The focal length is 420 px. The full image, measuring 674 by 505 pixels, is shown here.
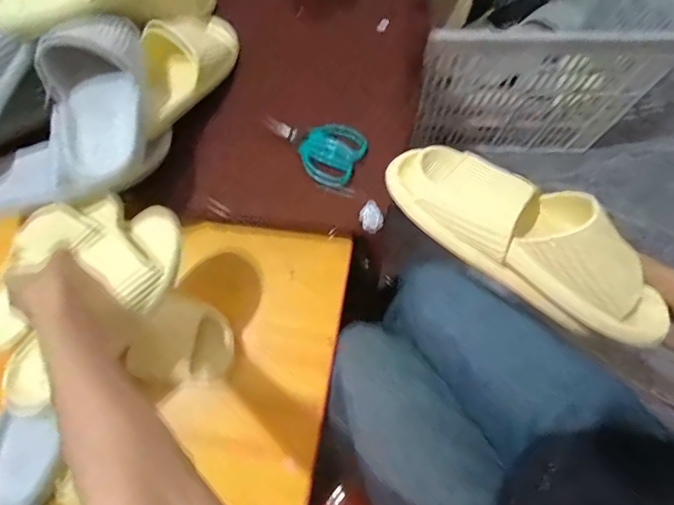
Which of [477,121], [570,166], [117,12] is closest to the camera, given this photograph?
[117,12]

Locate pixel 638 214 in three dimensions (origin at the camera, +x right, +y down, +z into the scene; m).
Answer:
(0.807, -0.103, 1.169)

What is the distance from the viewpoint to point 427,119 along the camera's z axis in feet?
3.473

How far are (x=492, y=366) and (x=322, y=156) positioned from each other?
350 mm

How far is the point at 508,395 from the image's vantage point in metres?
0.491

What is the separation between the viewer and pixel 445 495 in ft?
1.475

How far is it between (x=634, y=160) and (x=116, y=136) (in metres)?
1.247

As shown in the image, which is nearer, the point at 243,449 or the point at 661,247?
the point at 243,449

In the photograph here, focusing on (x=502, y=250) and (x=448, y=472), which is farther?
(x=448, y=472)

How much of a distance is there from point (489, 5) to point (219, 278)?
47.77 inches

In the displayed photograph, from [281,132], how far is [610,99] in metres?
0.793

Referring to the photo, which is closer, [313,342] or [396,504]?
[396,504]

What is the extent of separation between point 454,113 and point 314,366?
2.628 feet

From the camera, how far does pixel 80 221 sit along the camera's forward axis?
0.567 m

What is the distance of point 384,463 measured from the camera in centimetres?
49.0

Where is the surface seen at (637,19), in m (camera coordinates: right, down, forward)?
(0.817, -0.635, 1.186)

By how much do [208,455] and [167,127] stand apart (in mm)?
426

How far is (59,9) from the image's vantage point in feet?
1.763

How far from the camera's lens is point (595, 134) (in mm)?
1102

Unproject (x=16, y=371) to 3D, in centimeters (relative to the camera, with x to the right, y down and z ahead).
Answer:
(-34.2, 12.7, 43.9)

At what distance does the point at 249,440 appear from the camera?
538 mm

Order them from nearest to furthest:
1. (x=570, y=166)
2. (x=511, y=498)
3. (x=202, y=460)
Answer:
(x=511, y=498) → (x=202, y=460) → (x=570, y=166)

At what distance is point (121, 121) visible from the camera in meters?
0.512
